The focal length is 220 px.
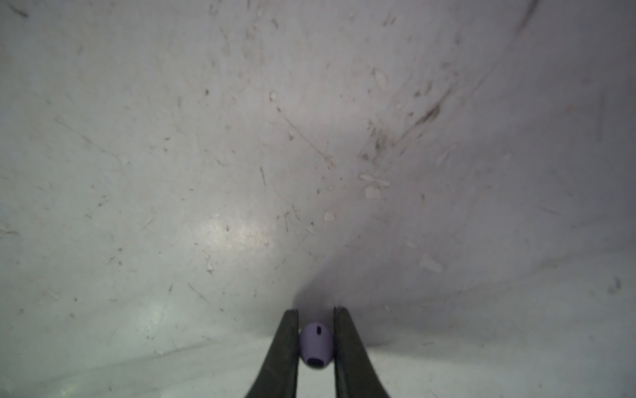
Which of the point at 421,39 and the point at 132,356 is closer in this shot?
the point at 421,39

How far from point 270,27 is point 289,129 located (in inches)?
1.19

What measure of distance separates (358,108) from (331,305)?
0.076 metres

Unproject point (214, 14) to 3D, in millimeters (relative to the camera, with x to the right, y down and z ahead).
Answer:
(-32, -54, 72)

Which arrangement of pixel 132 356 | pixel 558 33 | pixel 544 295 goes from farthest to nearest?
pixel 132 356, pixel 544 295, pixel 558 33

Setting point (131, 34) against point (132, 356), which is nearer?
point (131, 34)

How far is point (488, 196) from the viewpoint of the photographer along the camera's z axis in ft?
0.261

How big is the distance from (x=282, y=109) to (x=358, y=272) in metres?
0.066

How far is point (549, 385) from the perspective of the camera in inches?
3.79

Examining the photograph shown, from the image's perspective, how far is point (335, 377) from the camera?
9.6 centimetres

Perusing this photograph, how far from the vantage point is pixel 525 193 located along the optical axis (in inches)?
3.07

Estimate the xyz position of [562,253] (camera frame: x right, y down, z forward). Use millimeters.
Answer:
(92, 21, 82)

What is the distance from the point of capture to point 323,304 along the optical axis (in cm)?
9.7

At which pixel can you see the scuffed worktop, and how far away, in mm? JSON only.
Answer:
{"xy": [206, 172], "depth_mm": 86}

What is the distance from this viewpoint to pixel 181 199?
89 millimetres

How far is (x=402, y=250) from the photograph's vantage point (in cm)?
8.7

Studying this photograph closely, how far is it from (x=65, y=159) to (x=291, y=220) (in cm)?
9.4

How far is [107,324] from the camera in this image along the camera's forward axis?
10.9 cm
